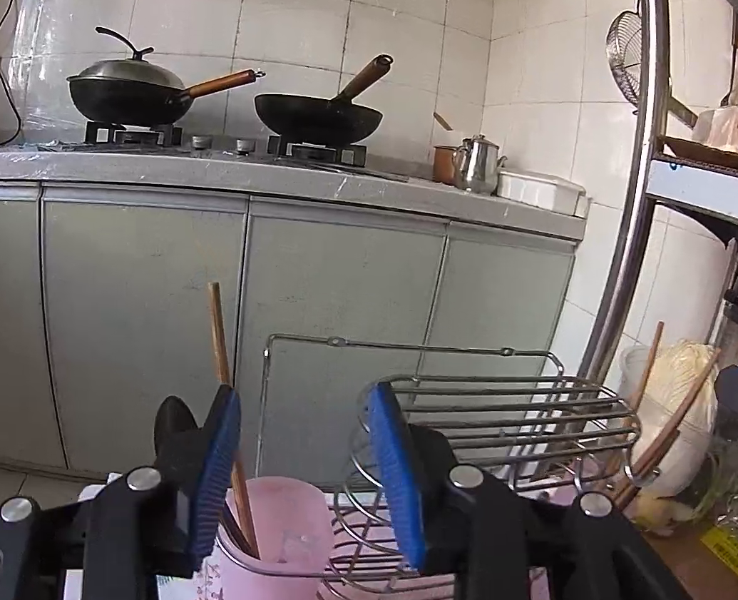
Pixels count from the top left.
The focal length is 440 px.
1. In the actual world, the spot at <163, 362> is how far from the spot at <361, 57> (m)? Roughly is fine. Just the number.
1.05
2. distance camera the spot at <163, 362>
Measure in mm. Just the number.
788
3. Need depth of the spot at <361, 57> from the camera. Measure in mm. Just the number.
1220
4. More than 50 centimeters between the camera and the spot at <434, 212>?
yes
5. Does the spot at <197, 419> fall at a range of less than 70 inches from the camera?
yes
